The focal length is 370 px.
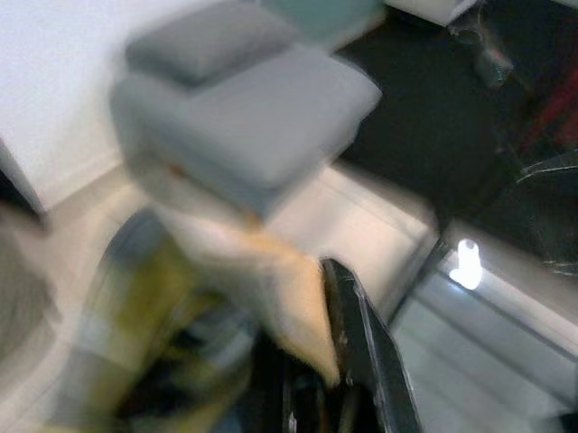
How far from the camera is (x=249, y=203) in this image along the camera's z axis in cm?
92.5

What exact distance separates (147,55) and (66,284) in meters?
0.600

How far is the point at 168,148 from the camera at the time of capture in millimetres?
947

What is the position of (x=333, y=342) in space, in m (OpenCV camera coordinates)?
(0.008, 0.024, 0.068)

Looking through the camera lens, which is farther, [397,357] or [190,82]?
[190,82]

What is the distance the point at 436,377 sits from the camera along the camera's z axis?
2.967ft

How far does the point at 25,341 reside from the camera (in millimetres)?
815

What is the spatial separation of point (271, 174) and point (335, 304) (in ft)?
2.488

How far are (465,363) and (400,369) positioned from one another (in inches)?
40.87

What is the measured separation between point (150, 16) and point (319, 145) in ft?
1.807

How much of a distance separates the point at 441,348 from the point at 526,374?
0.726 ft

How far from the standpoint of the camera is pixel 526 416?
867 mm

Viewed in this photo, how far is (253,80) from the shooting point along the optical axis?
3.066 feet

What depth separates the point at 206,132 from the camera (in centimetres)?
83.1

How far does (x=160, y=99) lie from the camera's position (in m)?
0.864

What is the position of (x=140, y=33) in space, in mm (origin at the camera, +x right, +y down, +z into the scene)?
(-358, -434, 881)

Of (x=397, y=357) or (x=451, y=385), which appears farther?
(x=451, y=385)

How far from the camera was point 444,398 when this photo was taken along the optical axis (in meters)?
0.877

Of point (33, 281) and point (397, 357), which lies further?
point (33, 281)

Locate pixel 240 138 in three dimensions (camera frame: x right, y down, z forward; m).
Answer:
(-0.109, -0.170, 0.829)

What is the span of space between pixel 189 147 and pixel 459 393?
0.889 m
